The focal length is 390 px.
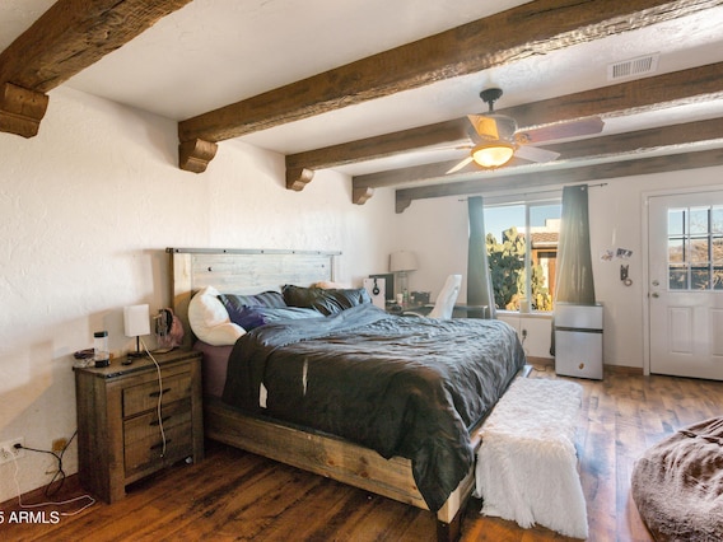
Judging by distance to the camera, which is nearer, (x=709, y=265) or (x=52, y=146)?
(x=52, y=146)

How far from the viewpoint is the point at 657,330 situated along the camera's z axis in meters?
4.26

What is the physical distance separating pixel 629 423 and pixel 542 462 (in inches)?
69.2

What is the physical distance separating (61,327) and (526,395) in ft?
9.51

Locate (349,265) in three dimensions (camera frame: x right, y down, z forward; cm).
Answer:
(-14, -7, 494)

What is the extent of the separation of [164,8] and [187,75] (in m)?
0.97

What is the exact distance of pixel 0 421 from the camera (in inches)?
85.8

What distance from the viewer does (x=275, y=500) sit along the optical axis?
2.18 metres

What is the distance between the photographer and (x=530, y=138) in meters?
2.79

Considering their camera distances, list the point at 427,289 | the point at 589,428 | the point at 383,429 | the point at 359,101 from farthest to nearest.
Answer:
the point at 427,289
the point at 589,428
the point at 359,101
the point at 383,429

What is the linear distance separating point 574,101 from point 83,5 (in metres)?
2.69

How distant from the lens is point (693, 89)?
7.42 ft

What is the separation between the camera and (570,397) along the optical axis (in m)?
2.44

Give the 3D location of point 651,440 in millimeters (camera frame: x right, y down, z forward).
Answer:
(2060, 1207, 2700)

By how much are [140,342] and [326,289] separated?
170 centimetres

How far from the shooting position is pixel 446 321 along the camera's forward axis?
356 centimetres

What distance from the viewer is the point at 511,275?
5.24 m

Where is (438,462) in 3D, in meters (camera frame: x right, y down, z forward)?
(0.34, 0.85, 1.73)

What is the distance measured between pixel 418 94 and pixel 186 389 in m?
2.47

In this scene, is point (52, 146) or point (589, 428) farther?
point (589, 428)

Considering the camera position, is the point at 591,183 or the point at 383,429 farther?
the point at 591,183

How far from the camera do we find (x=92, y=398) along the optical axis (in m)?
2.29

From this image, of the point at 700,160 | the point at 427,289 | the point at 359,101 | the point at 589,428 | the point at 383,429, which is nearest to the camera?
the point at 383,429
